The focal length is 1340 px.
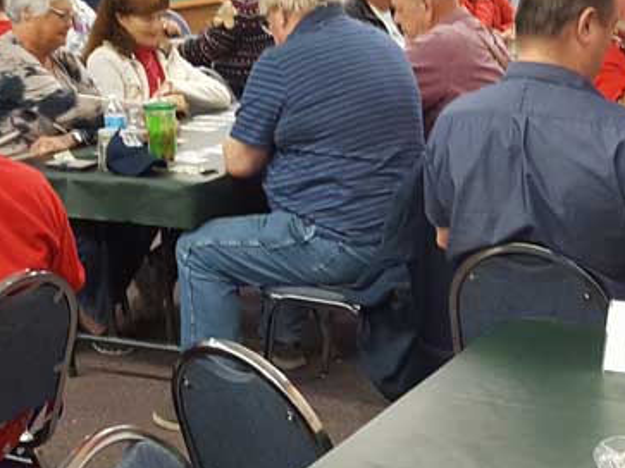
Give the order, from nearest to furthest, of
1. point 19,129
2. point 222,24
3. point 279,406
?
point 279,406
point 19,129
point 222,24

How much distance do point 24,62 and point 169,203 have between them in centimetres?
85

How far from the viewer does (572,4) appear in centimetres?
296

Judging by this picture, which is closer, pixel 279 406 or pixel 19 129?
pixel 279 406

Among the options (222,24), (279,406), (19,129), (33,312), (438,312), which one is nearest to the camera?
(279,406)

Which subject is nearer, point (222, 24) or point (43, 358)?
point (43, 358)

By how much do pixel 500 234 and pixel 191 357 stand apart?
94 cm

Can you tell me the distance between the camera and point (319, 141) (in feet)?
13.6

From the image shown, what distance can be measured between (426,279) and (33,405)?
4.11 feet

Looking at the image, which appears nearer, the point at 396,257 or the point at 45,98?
the point at 396,257

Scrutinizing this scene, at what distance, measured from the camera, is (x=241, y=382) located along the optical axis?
2382 mm

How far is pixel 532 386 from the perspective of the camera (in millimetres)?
2389

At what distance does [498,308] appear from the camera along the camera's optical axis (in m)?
3.01

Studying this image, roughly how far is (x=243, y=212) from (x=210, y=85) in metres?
1.38

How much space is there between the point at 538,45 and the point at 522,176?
11.8 inches

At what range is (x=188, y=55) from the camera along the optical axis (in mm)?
6518

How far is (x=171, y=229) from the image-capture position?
16.1 ft

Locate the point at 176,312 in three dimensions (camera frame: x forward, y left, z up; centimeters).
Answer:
(560, 57, -33)

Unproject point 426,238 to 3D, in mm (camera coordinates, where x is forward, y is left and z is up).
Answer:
(3803, -325, -13)

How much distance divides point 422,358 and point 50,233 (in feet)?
4.45

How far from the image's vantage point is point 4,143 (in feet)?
15.8

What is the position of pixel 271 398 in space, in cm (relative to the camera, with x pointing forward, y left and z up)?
(235, 7, -29)

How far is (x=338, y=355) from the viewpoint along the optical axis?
16.2 feet
